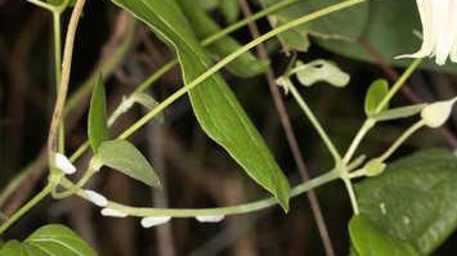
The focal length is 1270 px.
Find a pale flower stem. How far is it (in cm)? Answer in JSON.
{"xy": [380, 108], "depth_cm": 27.6}
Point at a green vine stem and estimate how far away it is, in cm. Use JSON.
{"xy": [259, 41], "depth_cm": 25.1}
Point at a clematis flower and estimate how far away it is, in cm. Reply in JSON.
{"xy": [447, 7], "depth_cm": 24.8}
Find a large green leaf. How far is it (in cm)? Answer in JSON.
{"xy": [195, 61], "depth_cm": 25.0}
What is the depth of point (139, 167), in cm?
23.8
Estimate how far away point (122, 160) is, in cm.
23.7
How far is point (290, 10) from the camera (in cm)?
30.1
